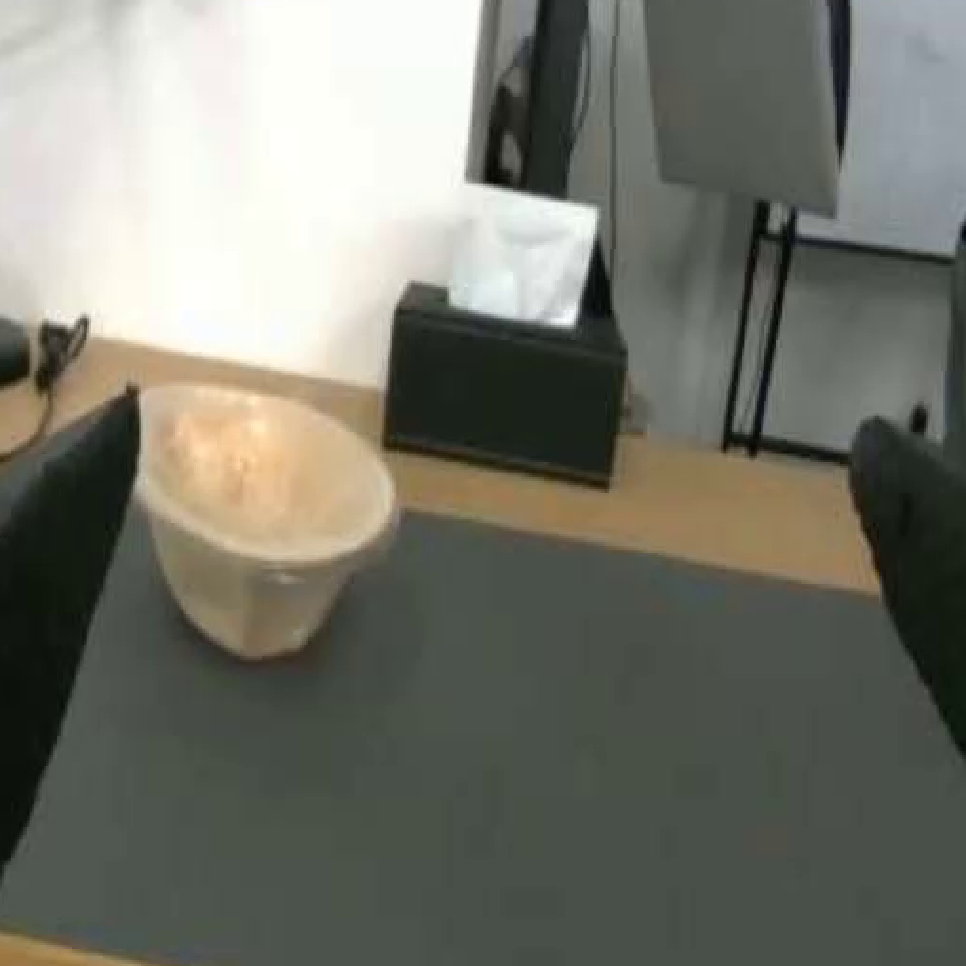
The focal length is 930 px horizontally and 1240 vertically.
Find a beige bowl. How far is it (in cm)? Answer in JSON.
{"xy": [267, 497], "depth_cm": 58.9}
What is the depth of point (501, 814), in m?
0.417
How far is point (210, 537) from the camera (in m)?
0.438
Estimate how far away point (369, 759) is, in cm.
44.0
